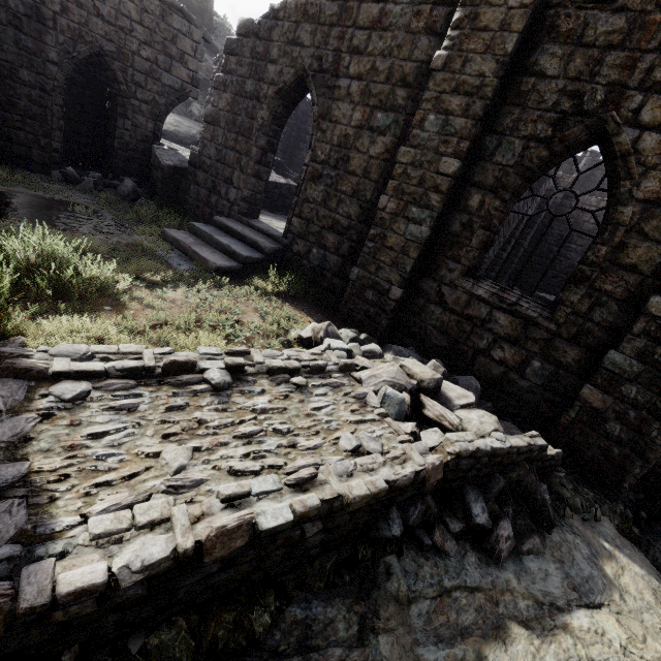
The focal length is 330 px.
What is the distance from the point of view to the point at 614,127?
5.23 m

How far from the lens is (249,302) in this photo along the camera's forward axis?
7.22 metres

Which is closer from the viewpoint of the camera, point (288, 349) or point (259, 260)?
point (288, 349)

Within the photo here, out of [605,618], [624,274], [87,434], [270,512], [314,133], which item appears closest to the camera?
[270,512]

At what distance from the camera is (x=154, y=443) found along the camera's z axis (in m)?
2.55

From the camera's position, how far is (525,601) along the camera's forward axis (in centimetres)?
333

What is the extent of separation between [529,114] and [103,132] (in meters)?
15.8

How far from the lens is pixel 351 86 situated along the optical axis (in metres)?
7.64

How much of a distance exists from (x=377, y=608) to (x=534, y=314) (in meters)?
5.44

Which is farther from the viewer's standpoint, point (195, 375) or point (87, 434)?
point (195, 375)

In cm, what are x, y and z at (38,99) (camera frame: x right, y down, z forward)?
(-875, -692, 991)

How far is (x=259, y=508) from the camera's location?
2.26 meters

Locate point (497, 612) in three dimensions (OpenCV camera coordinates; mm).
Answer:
(1592, 2696, 3154)

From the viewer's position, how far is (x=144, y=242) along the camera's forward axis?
7859 mm

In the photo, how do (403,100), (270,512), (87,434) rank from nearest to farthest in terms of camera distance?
1. (270,512)
2. (87,434)
3. (403,100)

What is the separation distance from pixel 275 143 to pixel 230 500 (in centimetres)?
993

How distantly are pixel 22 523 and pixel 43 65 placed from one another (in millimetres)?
13534

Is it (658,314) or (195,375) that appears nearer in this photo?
(195,375)

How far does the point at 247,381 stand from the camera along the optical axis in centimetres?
351

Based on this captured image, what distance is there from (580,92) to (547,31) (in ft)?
4.02

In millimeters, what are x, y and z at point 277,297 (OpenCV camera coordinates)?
(-1260, -771, 7832)

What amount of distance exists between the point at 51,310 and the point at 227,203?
7.02 m

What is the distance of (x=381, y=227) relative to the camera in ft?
23.9
